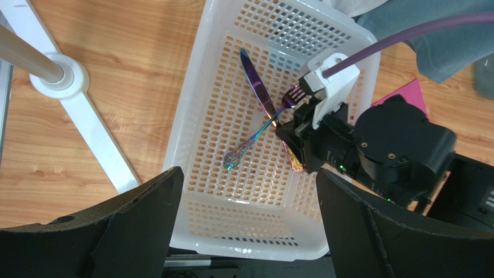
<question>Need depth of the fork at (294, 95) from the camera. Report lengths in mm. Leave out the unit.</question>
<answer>432</answer>
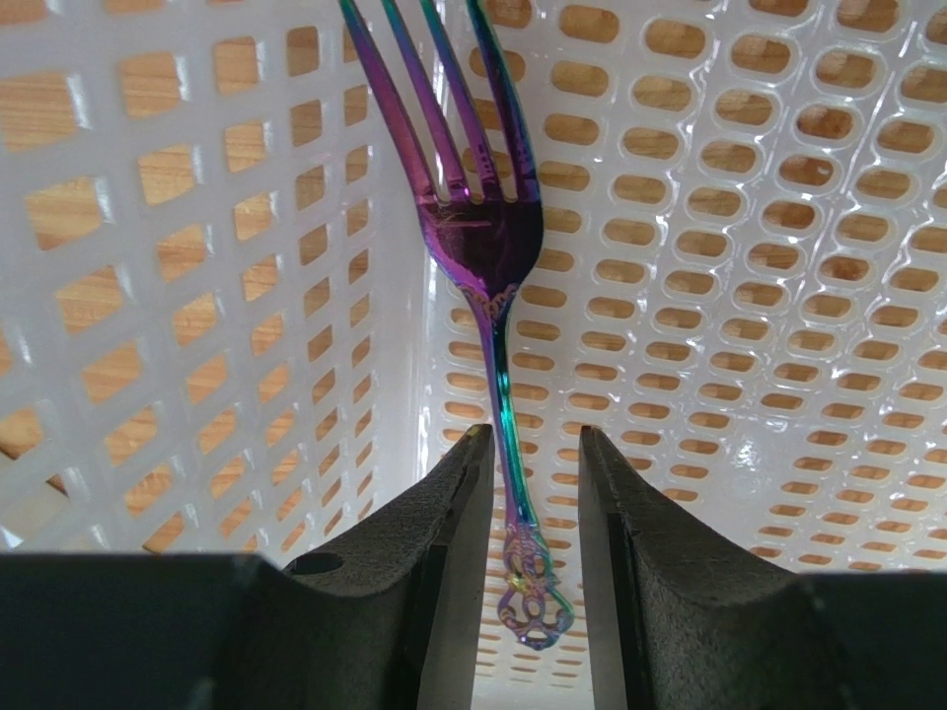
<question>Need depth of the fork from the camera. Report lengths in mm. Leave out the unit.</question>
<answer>136</answer>
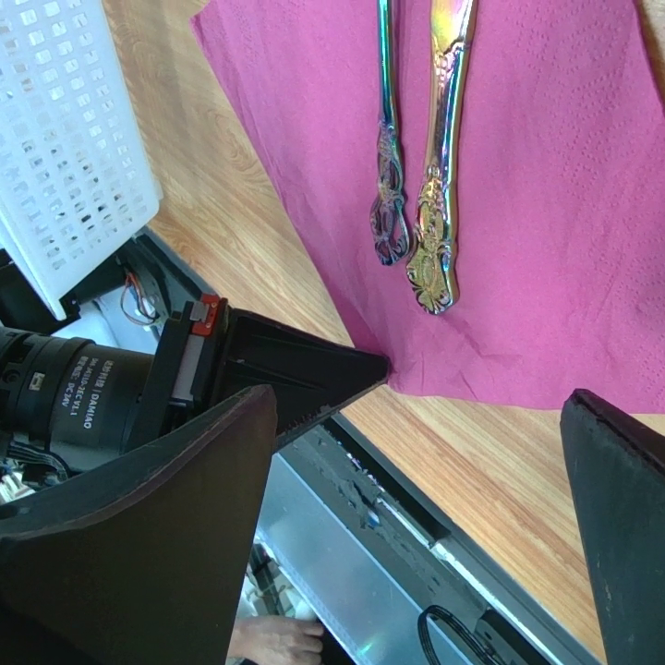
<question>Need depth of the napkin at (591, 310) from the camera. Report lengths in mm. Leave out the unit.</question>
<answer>186</answer>
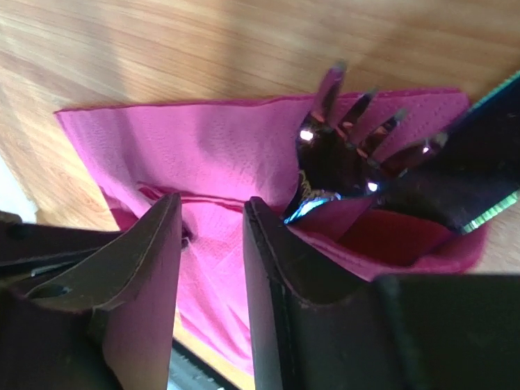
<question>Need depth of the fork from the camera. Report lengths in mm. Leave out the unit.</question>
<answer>120</answer>
